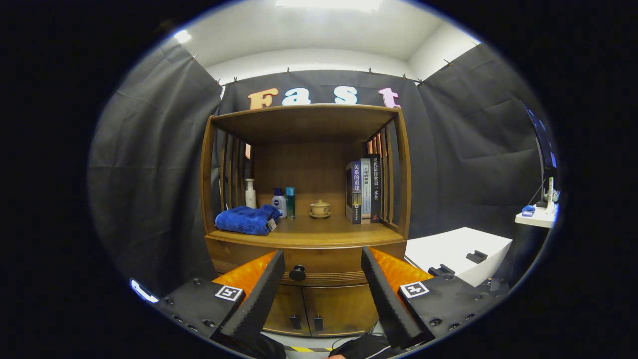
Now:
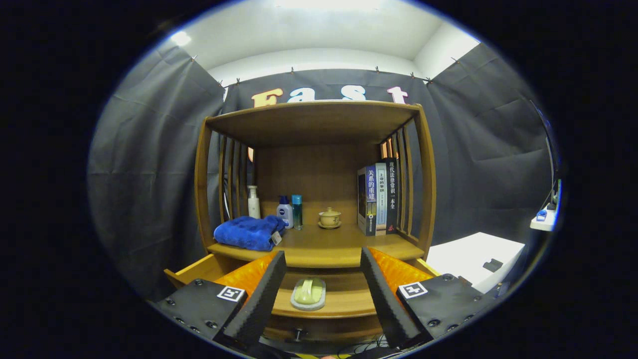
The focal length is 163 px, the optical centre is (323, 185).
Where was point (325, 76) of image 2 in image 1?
[319, 76]
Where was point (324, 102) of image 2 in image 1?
[316, 105]
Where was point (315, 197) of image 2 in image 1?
[307, 189]
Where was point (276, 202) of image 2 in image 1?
[271, 194]
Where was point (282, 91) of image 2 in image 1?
[277, 91]
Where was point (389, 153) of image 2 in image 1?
[374, 150]
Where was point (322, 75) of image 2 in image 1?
[316, 76]
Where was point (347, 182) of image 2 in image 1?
[336, 176]
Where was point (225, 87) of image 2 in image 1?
[222, 85]
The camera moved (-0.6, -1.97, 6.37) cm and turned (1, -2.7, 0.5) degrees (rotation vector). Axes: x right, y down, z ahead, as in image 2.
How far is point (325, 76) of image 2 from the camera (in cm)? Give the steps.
Match in image 1: (319, 76)
Lens distortion: too large to triangulate
Depth ≈ 104.6 cm
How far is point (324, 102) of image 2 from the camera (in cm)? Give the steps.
Match in image 1: (316, 105)
Lens distortion: too large to triangulate
Depth ≈ 32.3 cm
